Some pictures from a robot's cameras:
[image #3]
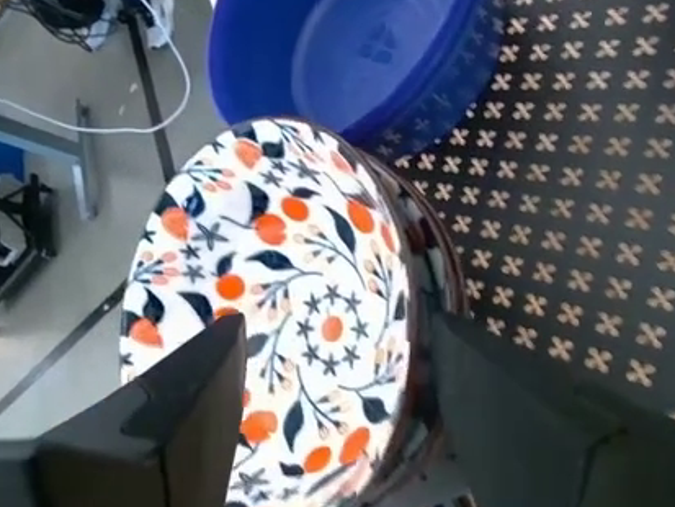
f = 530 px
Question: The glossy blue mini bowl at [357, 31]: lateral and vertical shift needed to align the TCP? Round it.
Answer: 2cm to the right, then 7cm up

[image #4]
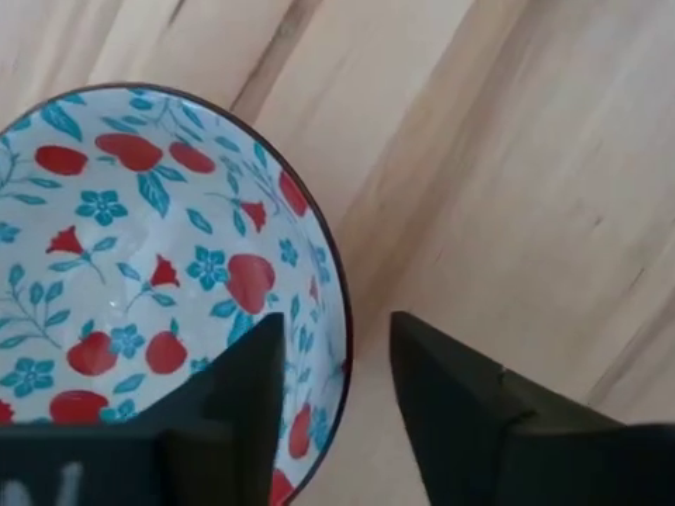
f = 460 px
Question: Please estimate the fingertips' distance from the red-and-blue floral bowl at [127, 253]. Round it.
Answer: 8cm

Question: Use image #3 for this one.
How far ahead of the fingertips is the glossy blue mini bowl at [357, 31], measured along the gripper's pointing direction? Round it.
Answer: 16cm

